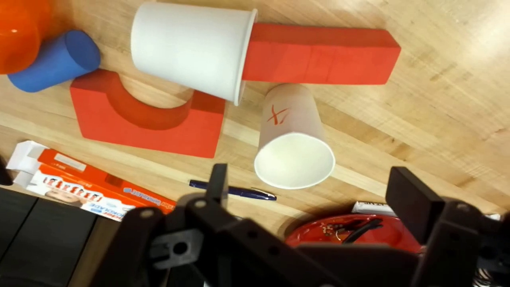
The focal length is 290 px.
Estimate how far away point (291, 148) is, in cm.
27.1
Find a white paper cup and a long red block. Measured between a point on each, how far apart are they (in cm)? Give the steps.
White paper cup: at (295, 158), depth ≈ 27.5 cm
Long red block: at (296, 54), depth ≈ 23.6 cm
Difference across the image ≈ 8.6 cm
Depth difference = 27.5 − 23.6 = 3.9 cm
Straight-line distance = √(difference across the image² + depth difference²) = √(8.6² + 3.9²) = 9.4 cm
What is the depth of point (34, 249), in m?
2.483
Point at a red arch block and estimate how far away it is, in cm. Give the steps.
Position in the image: (179, 130)
Opposite edges: (72, 99), (220, 128)
Span in the image = √((220 − 72)² + (128 − 99)²) = 151 px
True span ≈ 14.9 cm
Distance = focal length × true span / span in the image = 290 × 14.9 / 151 = 28.6 cm
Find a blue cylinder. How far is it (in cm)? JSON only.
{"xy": [68, 59], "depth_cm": 25.4}
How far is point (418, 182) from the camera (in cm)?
13.6
